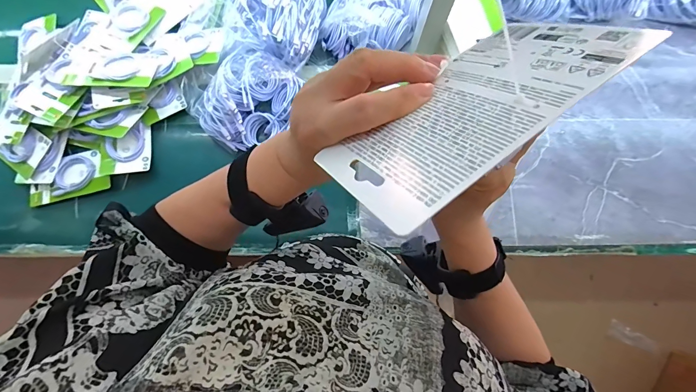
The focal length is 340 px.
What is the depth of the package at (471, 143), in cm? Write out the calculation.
Endpoints: (392, 231), (661, 29)
Actual size ≈ 18.9 cm
Apparent size = √((661 - 392)² + (231 - 29)²) = 336 px
Depth = focal length × actual size / apparent size = 340 × 18.9 / 336 = 19.1 cm
